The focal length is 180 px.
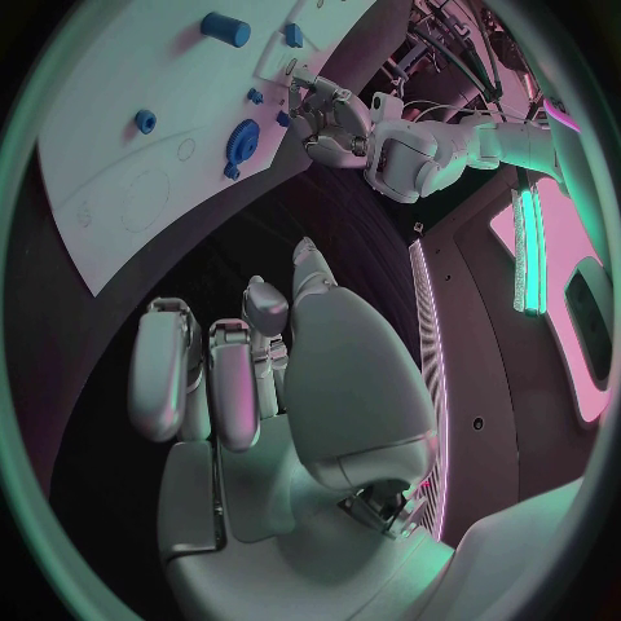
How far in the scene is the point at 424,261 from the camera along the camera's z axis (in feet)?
6.18

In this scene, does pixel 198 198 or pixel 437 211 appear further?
pixel 437 211

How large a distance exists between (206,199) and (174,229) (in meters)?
0.07

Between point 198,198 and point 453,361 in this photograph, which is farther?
point 453,361

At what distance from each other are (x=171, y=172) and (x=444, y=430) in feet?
5.13

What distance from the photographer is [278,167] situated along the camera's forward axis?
429mm

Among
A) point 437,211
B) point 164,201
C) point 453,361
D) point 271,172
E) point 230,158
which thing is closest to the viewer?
point 164,201

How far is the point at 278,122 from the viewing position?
244 mm

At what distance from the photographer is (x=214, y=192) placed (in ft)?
0.80

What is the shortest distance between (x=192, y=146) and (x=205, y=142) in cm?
2.0

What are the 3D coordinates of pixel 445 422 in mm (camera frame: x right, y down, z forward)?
(994, 648, 905)

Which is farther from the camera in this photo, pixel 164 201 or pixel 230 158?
pixel 230 158

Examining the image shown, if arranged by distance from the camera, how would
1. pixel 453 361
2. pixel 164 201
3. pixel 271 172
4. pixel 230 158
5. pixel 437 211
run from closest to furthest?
pixel 164 201, pixel 230 158, pixel 271 172, pixel 453 361, pixel 437 211

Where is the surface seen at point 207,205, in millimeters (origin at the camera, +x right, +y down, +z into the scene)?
(-175, -148, 261)

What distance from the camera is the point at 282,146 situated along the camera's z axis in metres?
0.35

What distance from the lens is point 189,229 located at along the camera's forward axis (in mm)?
257

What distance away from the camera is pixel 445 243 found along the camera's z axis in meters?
1.70

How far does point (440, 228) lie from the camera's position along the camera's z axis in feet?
6.20

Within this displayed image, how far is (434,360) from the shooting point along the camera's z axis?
120.9 cm

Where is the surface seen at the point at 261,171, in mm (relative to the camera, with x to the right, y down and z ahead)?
(-105, -263, 361)

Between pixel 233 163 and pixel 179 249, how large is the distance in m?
0.15

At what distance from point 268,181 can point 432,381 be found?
4.882 feet

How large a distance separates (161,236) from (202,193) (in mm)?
81
